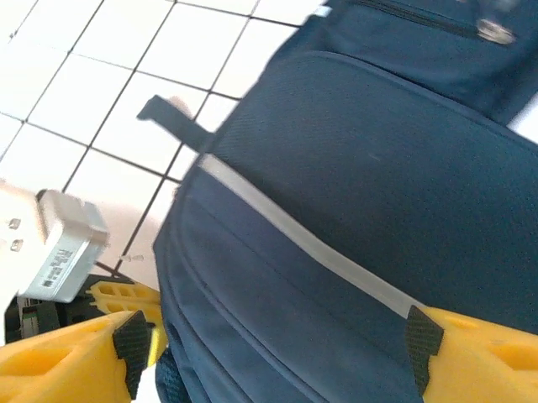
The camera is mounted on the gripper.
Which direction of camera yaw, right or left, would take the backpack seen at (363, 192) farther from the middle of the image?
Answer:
Left
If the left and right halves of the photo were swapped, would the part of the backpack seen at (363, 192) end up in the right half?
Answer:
No
